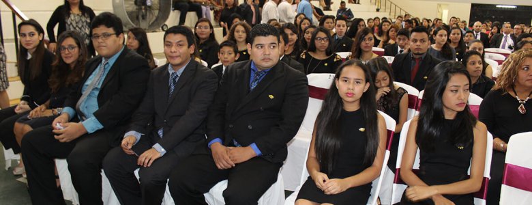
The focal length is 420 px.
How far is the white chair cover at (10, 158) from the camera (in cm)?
359.1
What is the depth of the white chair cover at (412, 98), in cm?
325.2
